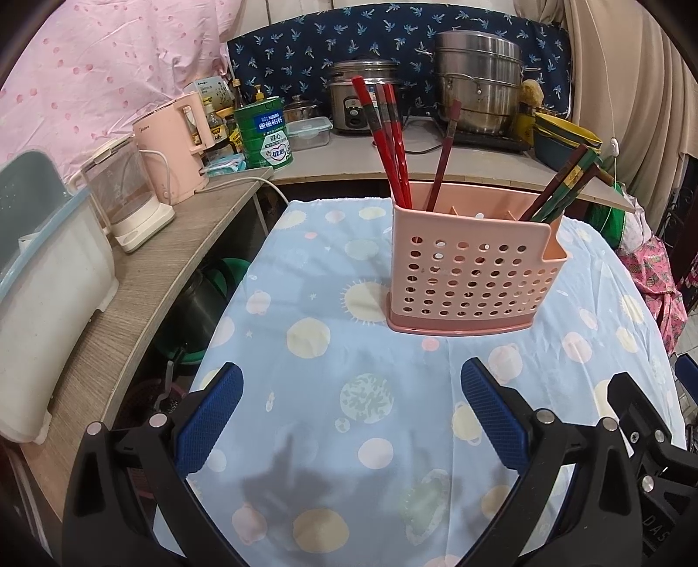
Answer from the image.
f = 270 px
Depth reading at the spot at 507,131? roughly 617 millimetres
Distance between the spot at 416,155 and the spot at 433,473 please roughly 653 millimetres
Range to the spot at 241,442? roughly 210 millimetres
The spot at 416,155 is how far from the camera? roughly 607 millimetres
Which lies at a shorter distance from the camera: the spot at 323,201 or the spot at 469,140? the spot at 323,201
